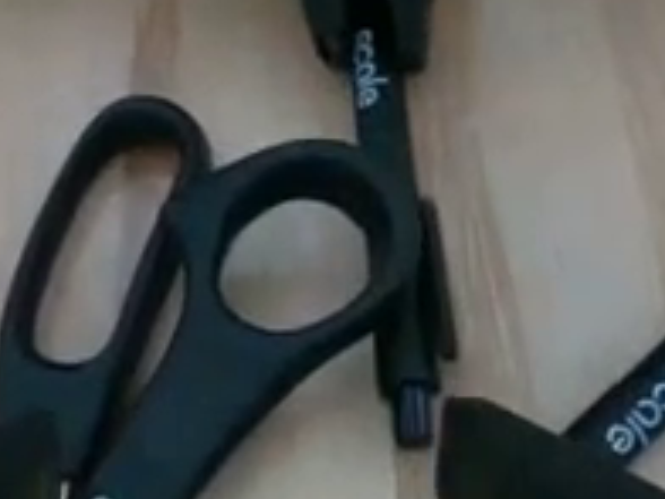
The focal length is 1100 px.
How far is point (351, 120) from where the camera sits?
216 millimetres

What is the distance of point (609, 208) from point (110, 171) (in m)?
0.09

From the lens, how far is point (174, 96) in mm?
220

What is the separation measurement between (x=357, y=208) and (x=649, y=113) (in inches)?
2.35

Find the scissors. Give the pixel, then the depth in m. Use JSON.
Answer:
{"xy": [181, 307], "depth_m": 0.187}

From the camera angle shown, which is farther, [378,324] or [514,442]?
[378,324]

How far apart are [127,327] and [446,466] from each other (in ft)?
0.30

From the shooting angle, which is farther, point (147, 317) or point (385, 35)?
point (385, 35)

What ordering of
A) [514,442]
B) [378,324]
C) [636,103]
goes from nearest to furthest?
[514,442], [378,324], [636,103]

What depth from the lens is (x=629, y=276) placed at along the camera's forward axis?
0.651ft

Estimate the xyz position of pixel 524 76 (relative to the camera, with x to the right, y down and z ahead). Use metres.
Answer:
(0.036, -0.033, 0.221)

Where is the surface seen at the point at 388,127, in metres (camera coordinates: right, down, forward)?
(0.009, -0.023, 0.209)

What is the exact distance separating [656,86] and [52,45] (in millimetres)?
120

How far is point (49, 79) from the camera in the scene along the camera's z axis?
0.22 m

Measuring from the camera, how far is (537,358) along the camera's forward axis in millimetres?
191

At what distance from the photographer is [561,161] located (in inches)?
8.31

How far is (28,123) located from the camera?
0.22 m

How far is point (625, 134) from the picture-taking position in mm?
214
